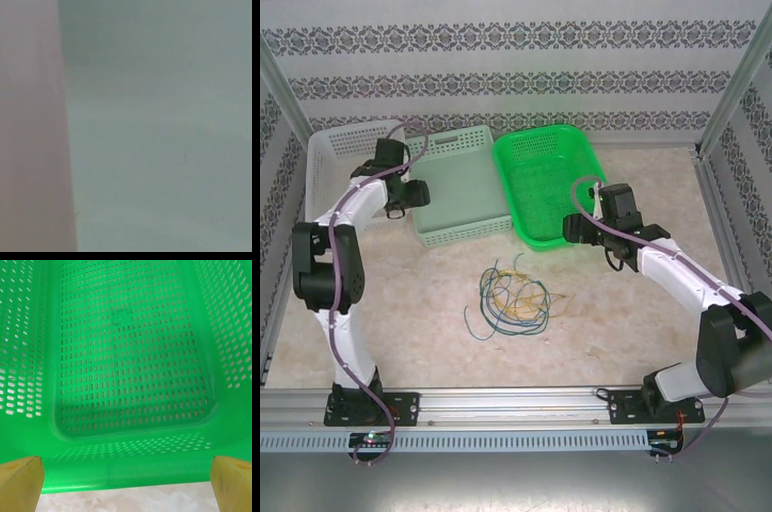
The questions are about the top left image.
3D dist the point at <92, 249> to the point at <191, 34>:
3.7 in
the point at <92, 249> distance to camera:
6.6 in
the point at <137, 179> depth:
6.9 in
depth reading for the point at <114, 201>:
6.7 in
the point at <88, 159> distance to camera:
6.7 in
camera depth of the point at <191, 34>:
7.3 in
